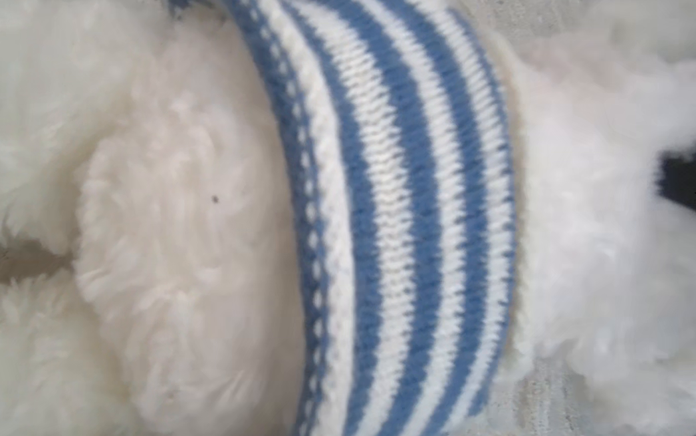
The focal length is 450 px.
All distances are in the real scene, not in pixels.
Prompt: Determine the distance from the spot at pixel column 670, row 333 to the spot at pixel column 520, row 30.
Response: 31.2 centimetres

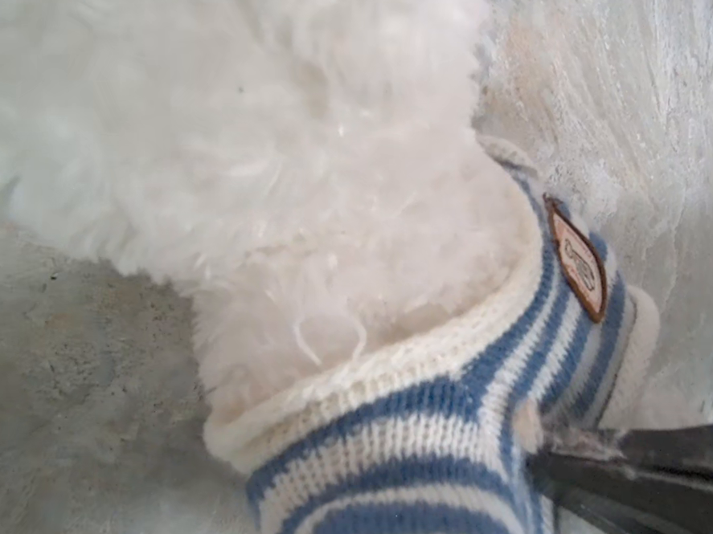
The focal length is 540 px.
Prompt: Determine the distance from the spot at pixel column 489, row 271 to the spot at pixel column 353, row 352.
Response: 3.8 centimetres

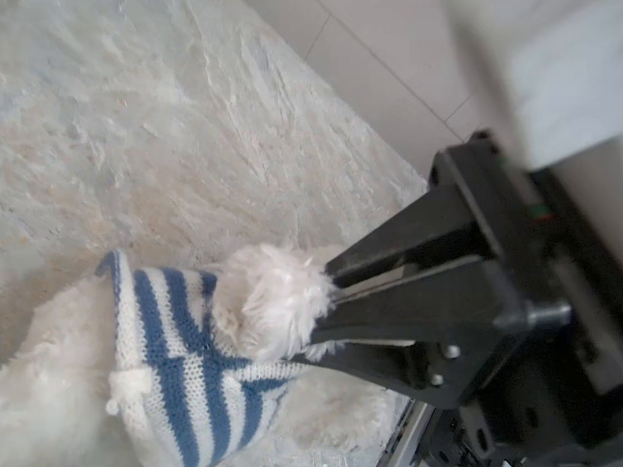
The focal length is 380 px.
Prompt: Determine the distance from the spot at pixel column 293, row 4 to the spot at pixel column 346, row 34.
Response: 10.3 centimetres

